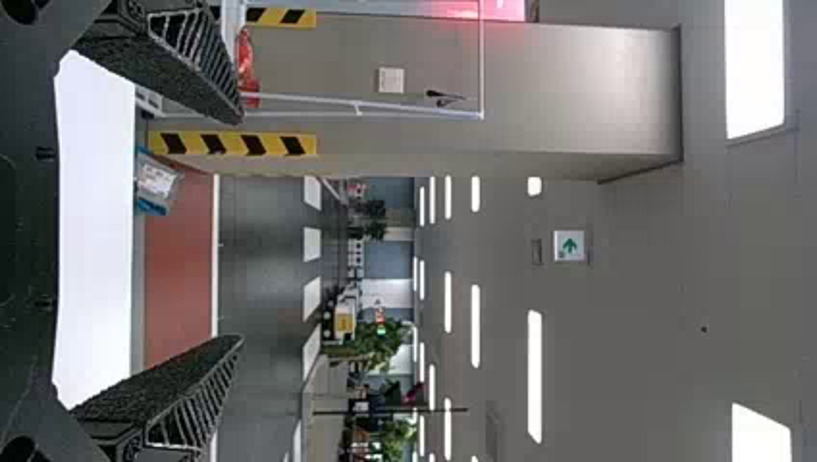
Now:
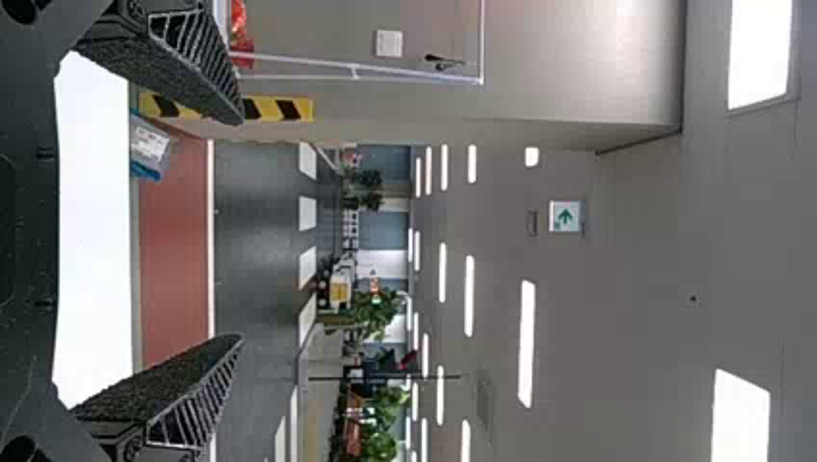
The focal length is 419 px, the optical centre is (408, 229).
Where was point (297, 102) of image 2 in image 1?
[301, 139]
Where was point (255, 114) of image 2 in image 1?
[260, 150]
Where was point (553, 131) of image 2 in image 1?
[554, 162]
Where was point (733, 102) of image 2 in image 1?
[732, 133]
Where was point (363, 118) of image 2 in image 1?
[366, 152]
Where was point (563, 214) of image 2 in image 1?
[568, 243]
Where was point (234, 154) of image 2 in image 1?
[239, 188]
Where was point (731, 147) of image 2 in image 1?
[732, 176]
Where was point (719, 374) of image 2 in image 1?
[736, 408]
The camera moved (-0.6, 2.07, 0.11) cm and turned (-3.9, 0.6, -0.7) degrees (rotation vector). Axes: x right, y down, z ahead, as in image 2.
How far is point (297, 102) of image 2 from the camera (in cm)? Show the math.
Match in image 1: (301, 139)
Lens distortion: small
Corrected for the turn = (301, 139) rotated by (3.9, -0.6, 0.7) degrees = (296, 107)
Parallax in y = 107 - 102 = 5 px, too small to triangulate
Depth by eye ≈ 197.8 cm
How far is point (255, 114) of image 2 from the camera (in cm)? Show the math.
Match in image 1: (260, 150)
Lens distortion: small
Corrected for the turn = (260, 150) rotated by (3.9, -0.6, 0.7) degrees = (254, 118)
Parallax in y = 118 - 114 = 4 px, too small to triangulate
Depth by eye ≈ 200.3 cm
